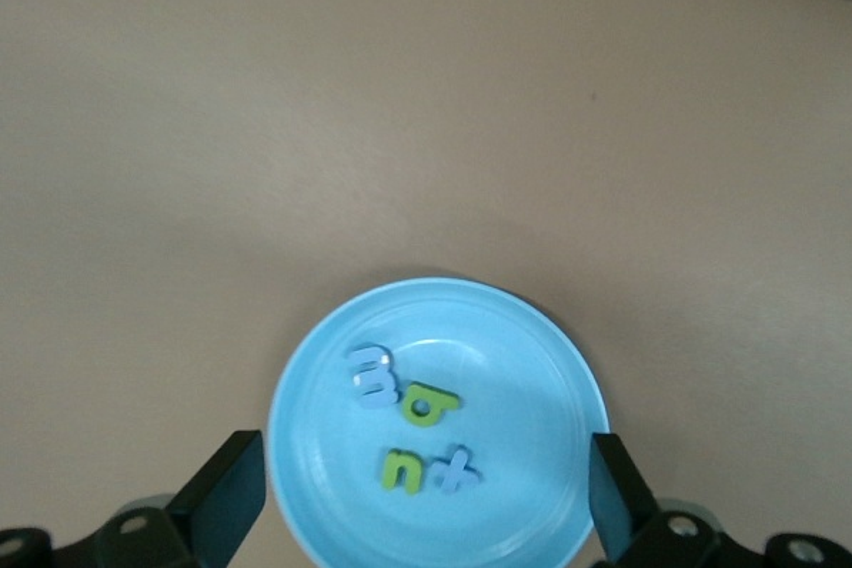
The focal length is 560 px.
Query: what's the forward distance to the blue plate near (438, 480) from the fingertips along the gripper's axis
Result: 6.6 inches
